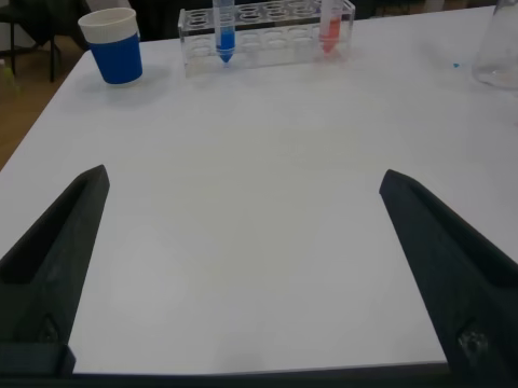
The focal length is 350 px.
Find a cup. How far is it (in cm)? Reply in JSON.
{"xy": [108, 26], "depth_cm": 43.7}
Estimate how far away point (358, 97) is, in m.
0.425
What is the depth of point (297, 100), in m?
0.433
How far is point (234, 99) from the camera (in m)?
0.449
